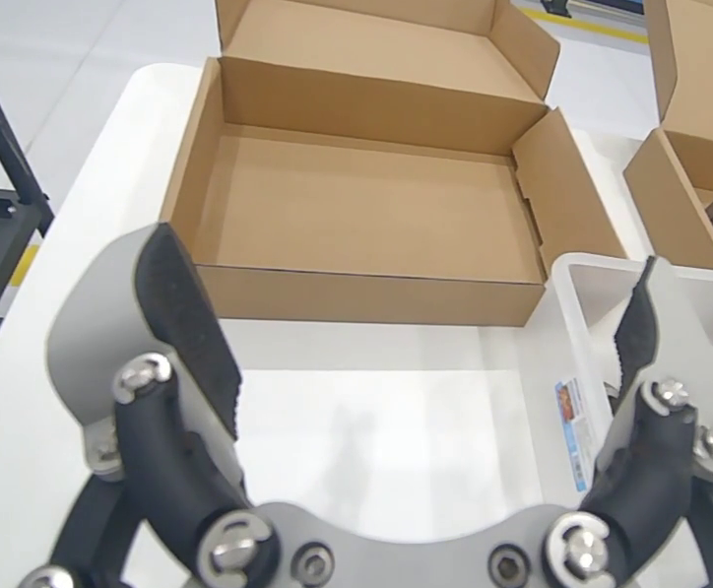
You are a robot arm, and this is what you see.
Pixel column 498, row 312 sits 34cm from the camera.
The actual distance between pixel column 188, row 490 and pixel column 498, row 312 is close to 30cm.
In camera coordinates, pixel column 535, row 4 has a depth of 201cm.
The camera is separated from pixel column 284, row 318 by 34cm.
The distance between the lens and pixel column 439, row 532 is 29cm.
Given pixel column 335, row 114 and pixel column 671, row 346, the farther one from the lens is pixel column 335, row 114.
